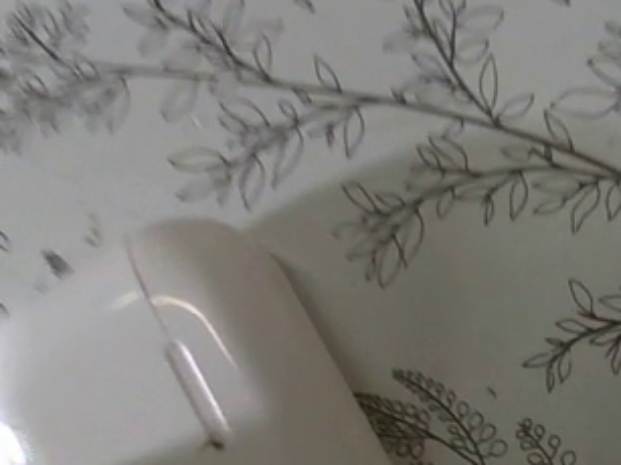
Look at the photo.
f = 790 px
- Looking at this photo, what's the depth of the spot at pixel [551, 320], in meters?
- 0.109 m
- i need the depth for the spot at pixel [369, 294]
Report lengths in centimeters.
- 11.2 cm
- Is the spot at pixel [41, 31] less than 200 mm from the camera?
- yes
